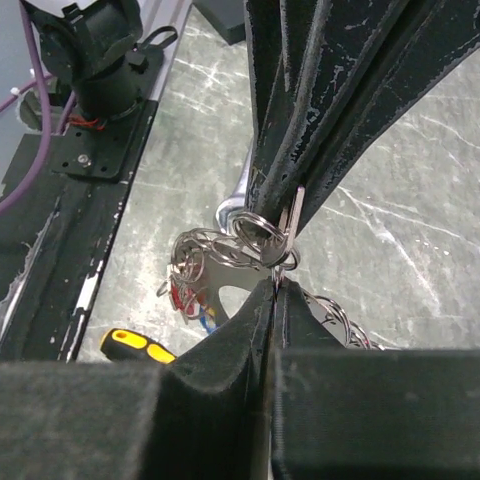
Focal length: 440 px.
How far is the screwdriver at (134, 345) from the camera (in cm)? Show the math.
Physical size: about 4.9 cm
Edge pixels: (101, 343), (164, 347)
Size in the image = sqrt((164 - 101)^2 + (347 - 343)^2) = 63 px
Distance from the camera = focal length * physical size / size in the image = 440 * 4.9 / 63 = 34.2 cm
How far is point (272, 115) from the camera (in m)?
0.12
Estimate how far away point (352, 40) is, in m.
0.09
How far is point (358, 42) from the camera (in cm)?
9.0
